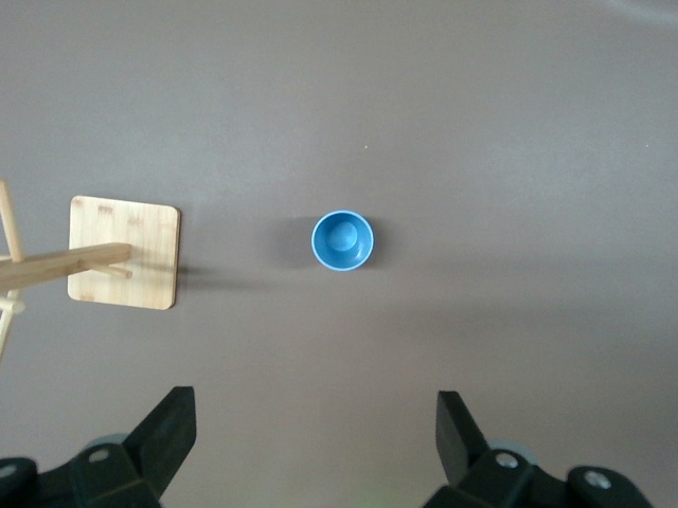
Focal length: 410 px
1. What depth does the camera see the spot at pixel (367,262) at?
64.1 cm
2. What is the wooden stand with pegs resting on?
The wooden stand is resting on the grey surface.
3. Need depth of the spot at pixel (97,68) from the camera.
59.5 cm
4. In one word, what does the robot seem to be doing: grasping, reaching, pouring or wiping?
Reaching
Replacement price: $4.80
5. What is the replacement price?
$4.80
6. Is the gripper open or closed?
Open
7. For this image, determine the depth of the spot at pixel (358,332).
65.4 cm
